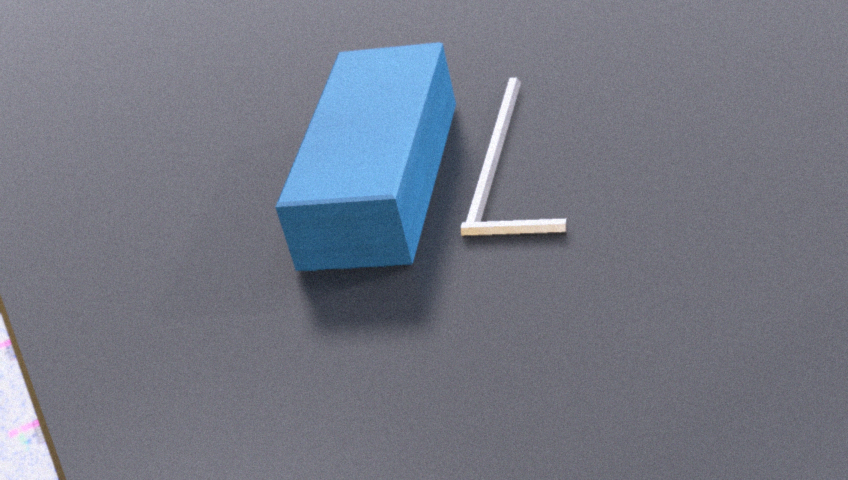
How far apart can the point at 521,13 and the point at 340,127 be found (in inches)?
4.42

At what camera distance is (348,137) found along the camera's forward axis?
41.4cm

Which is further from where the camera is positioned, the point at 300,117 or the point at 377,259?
the point at 300,117

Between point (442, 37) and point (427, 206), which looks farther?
point (442, 37)

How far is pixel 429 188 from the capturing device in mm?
422

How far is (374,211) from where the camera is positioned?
39.0cm

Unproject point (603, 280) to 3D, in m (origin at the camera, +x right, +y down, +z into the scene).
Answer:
(0.047, 0.011, 0.378)

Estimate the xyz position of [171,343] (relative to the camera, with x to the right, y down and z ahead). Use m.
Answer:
(-0.068, 0.028, 0.394)

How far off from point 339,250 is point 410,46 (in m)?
0.082

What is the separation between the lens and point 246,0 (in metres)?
0.557

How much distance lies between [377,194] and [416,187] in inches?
0.90

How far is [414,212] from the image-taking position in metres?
0.404

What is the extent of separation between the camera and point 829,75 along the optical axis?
17.08 inches

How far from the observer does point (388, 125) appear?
415mm

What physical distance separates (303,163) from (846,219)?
0.148m

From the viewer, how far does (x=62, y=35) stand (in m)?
0.565

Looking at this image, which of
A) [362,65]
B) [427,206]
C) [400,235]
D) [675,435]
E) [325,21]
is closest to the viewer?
[675,435]
